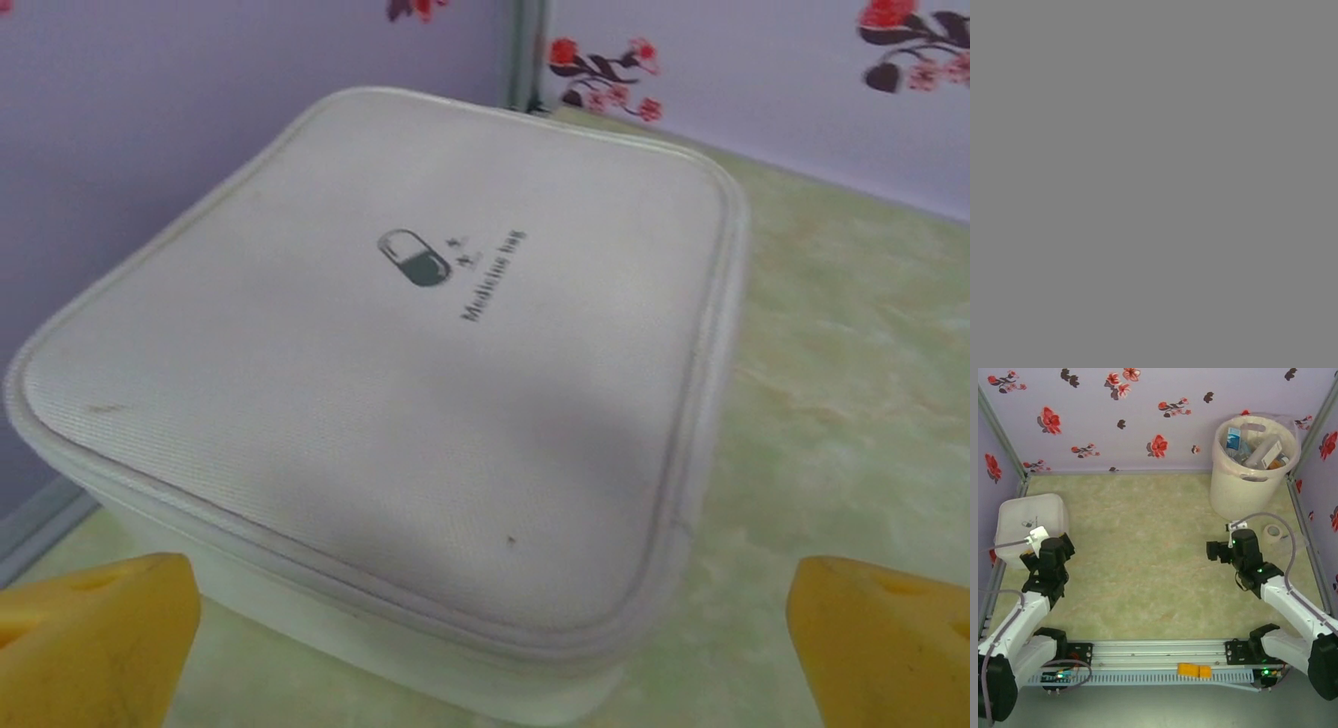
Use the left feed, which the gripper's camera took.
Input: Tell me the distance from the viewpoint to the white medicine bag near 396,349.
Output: 20.5 centimeters
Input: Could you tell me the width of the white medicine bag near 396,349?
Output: 22.2 centimeters
